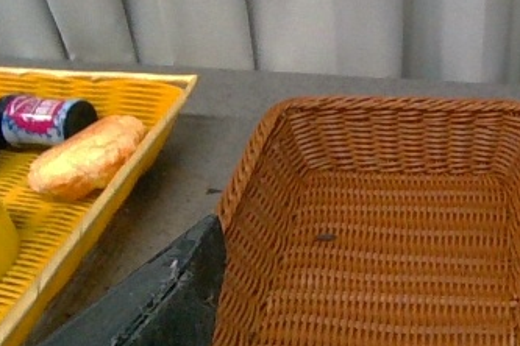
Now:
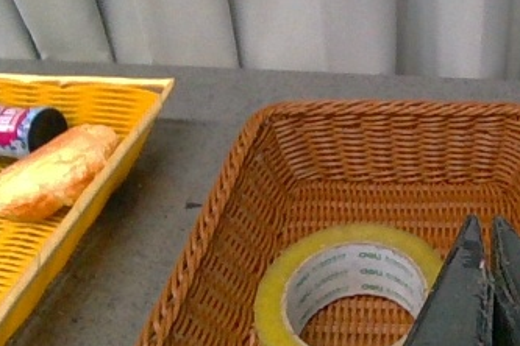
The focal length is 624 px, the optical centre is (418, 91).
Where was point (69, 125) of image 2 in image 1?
[99, 116]
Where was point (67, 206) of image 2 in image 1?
[100, 188]
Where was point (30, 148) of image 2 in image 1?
[65, 136]
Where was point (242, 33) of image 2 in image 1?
[259, 37]
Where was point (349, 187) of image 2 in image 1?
[357, 176]
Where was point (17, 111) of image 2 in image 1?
[53, 102]
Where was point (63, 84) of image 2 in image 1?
[94, 79]
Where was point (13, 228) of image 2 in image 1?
[49, 207]
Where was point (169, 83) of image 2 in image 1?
[192, 79]
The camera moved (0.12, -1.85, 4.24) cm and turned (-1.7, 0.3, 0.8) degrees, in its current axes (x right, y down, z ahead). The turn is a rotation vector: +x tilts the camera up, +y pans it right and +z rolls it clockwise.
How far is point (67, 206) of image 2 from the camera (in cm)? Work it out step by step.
Same point in image 1: (100, 188)
Lens distortion: small
With the camera's turn undone = (100, 188) rotated by (1.7, -0.3, -0.8) degrees = (98, 174)
Disparity in y = 174 - 206 = -32 px
Pixels from centre = 174 - 91 = 83 px
Depth = (focal length * move down - pixels from centre * move ahead) / disparity = (624 * (-1.85) - 83 * 4.24) / (-32) = (-1154.4 - 351.92) / (-32) = -1506.32 / (-32) = 47.1 cm
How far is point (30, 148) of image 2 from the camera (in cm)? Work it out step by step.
Same point in image 1: (65, 136)
Lens distortion: small
With the camera's turn undone = (65, 136) rotated by (1.7, -0.3, -0.8) degrees = (62, 122)
Disparity in x = 62 - 30 = 32 px
Pixels from centre = 62 - 418 = -356 px
Depth = (focal length * move right - pixels from centre * move ahead) / disparity = (624 * 0.12 - (-356) * 4.24) / 32 = (74.88 - (-1509.44)) / 32 = 1584.32 / 32 = 49.5 cm
